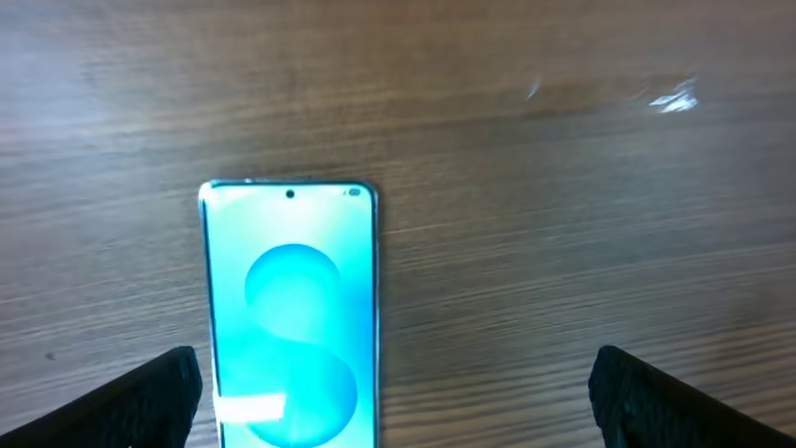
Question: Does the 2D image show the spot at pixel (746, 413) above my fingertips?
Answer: No.

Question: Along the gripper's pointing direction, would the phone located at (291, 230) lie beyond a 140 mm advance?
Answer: no

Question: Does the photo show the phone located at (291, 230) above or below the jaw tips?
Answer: The phone located at (291, 230) appears above the jaw tips in the photo.

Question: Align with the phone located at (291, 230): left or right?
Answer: Hmm, left.

